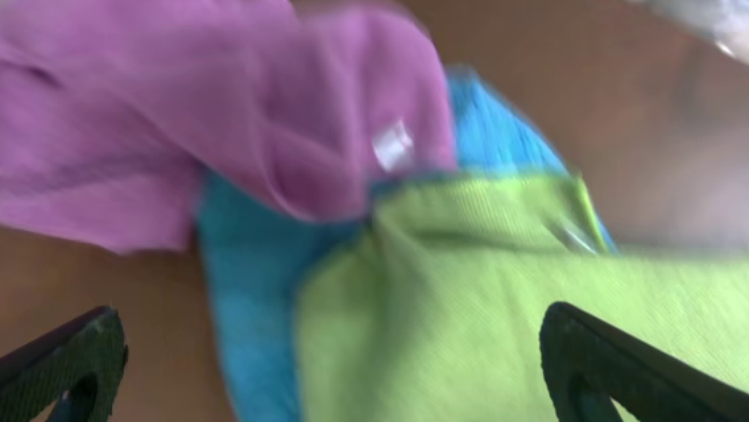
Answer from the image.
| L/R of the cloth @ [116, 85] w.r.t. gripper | left |
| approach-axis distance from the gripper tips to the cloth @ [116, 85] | 14.9 cm |
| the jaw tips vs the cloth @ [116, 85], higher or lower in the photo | lower |
